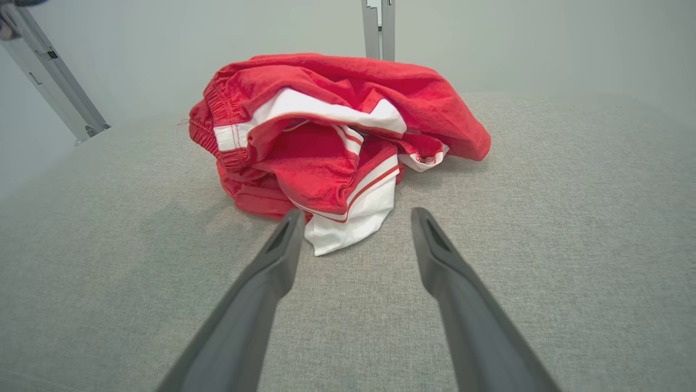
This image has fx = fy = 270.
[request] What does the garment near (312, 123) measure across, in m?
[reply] I'd estimate 0.225 m.
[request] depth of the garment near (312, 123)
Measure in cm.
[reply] The garment near (312, 123) sits about 22.5 cm away.
